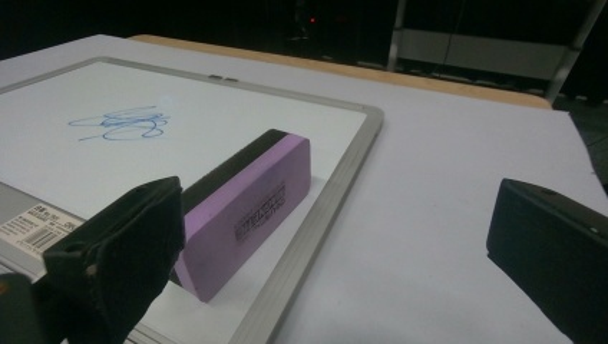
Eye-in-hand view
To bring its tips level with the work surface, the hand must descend 0.09 meters.
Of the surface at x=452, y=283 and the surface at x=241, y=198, the surface at x=452, y=283 is lower.
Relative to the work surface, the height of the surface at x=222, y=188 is 0.06 meters.
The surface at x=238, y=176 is 0.06 meters above the work surface.
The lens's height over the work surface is 0.17 meters.
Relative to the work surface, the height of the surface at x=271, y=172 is 0.05 meters.
